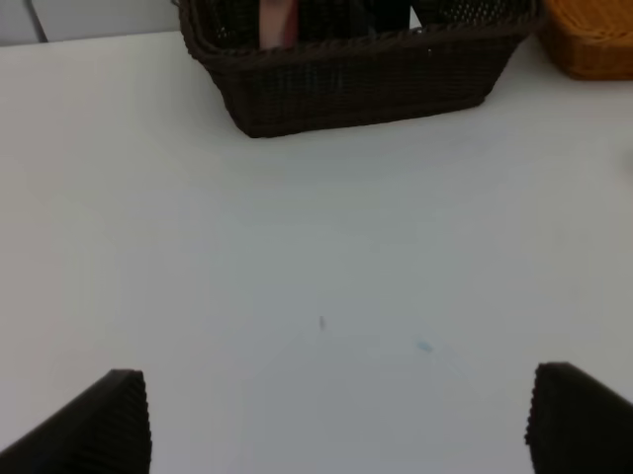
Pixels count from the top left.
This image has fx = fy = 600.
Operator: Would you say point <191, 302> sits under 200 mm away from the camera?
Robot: nope
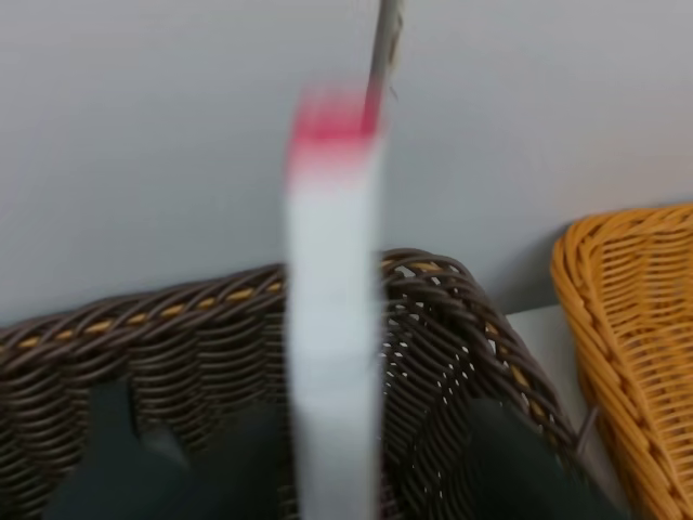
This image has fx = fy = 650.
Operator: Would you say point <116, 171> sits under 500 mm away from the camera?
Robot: yep
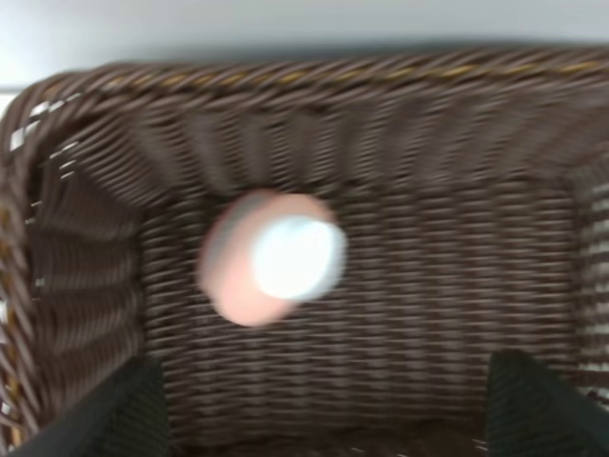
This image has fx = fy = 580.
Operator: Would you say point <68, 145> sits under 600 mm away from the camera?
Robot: yep
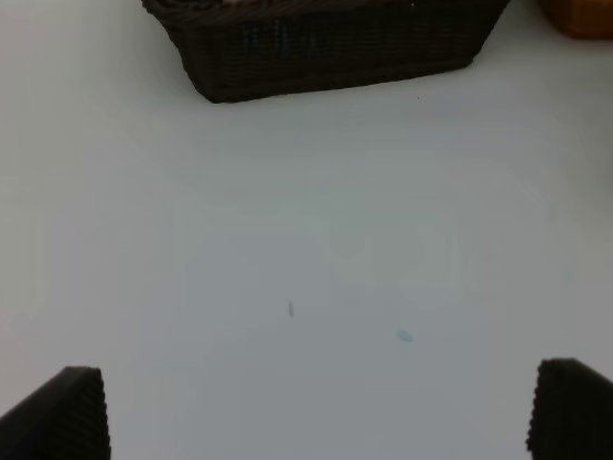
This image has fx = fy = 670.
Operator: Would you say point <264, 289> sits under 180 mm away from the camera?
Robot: nope
